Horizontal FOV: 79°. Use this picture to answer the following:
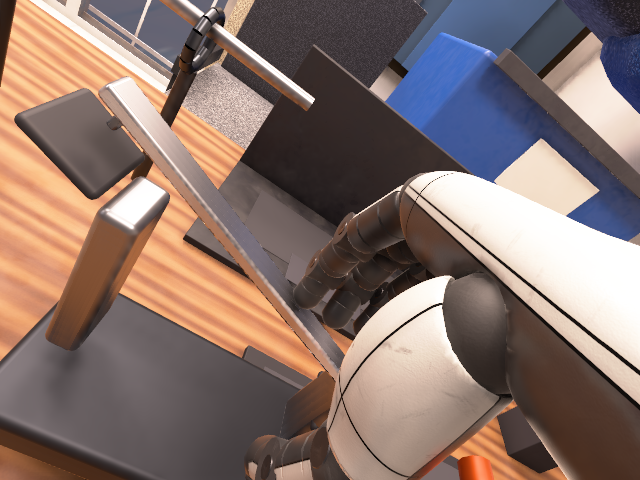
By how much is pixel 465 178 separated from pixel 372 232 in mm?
66

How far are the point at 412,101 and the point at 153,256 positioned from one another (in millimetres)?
1007

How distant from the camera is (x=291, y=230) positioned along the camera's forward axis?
2.473 feet

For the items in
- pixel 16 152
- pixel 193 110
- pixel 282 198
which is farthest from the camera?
pixel 193 110

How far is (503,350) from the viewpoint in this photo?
0.091 metres

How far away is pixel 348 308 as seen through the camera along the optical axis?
10.28 inches

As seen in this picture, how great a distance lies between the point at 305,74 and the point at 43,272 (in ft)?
1.684

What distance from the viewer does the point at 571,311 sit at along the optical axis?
3.06 inches

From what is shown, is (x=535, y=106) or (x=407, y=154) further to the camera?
(x=535, y=106)

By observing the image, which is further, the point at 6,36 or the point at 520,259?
the point at 6,36

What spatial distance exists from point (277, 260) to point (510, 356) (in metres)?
0.595

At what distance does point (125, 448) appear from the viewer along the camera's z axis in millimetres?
292

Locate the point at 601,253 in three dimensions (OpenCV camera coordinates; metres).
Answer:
(0.061, 0.003, 0.084)

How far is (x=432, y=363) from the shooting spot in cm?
9.7

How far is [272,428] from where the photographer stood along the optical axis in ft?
1.230

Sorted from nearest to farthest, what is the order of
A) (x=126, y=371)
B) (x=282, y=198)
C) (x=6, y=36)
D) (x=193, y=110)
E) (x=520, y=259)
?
(x=520, y=259) → (x=126, y=371) → (x=6, y=36) → (x=282, y=198) → (x=193, y=110)

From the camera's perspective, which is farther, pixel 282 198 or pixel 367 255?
pixel 282 198

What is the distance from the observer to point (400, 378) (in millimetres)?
101

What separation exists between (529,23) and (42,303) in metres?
2.316

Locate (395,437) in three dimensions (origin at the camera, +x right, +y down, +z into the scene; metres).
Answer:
(0.020, 0.053, 0.105)

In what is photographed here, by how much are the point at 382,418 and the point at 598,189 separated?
1.293m

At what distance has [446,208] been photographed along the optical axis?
0.130 metres

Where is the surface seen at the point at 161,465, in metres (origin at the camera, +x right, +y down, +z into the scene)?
(-0.122, 0.174, 0.299)
